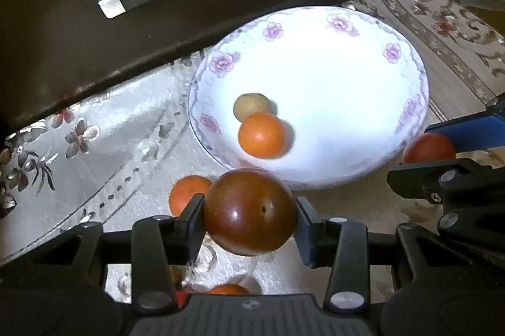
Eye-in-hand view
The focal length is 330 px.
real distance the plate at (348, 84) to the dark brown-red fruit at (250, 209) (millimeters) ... 170
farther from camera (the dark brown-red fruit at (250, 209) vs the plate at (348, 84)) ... plate
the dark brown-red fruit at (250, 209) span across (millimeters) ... 37
